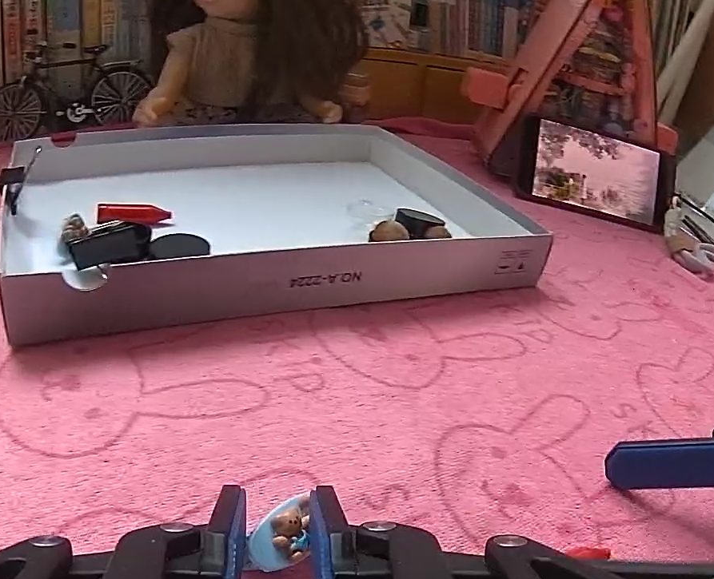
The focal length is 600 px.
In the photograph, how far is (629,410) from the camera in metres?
0.27

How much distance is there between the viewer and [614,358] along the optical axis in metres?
0.31

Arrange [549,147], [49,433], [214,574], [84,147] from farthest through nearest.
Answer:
[549,147] → [84,147] → [49,433] → [214,574]

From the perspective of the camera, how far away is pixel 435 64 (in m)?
0.68

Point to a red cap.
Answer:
(133,212)

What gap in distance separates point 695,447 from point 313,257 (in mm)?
184

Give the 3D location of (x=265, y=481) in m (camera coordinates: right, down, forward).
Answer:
(-0.030, 0.065, 0.193)

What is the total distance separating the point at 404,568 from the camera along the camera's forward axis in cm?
8.7

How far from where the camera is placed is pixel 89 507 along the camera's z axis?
0.17m

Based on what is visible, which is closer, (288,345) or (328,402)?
(328,402)

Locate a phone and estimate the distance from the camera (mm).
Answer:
(592, 169), 522 mm

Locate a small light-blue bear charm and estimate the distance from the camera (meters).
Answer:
(282, 533), 0.146 meters

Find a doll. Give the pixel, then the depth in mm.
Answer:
(241, 25), 486 mm

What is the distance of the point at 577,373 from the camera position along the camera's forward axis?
287 mm

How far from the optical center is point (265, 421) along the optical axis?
0.716ft

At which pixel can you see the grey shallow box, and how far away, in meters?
(285, 288), 0.278 meters

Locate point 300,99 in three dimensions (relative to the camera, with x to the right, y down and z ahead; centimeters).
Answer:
(-4.7, -17.2, 51.6)

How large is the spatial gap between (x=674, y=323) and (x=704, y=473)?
196 millimetres

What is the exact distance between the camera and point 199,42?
0.49 m

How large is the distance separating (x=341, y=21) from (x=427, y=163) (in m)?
0.15

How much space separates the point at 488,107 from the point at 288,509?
0.55 m

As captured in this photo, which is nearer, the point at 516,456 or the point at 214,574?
the point at 214,574
